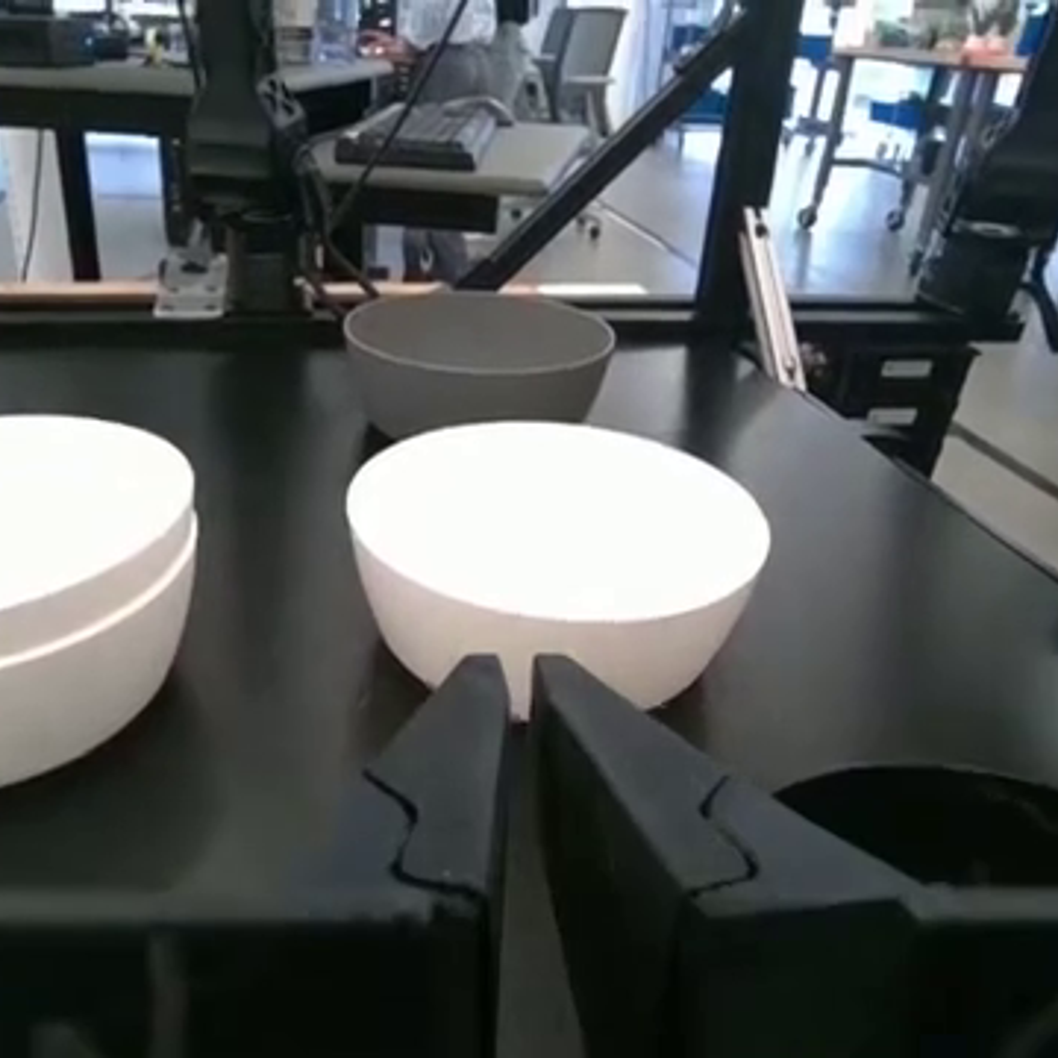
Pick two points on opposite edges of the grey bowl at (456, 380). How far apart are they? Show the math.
Real span ≈ 15.4 cm
Opposite edges: (351, 371), (611, 347)
Span in the image = √((611 - 351)² + (371 - 347)²) = 261 px
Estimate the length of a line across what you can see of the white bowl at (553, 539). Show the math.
Real span ≈ 13.7 cm
Opposite edges: (360, 571), (759, 571)
Span in the image = 759 - 360 = 399 px
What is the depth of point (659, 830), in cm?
6.5
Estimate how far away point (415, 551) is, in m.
0.400
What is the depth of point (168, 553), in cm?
30.2
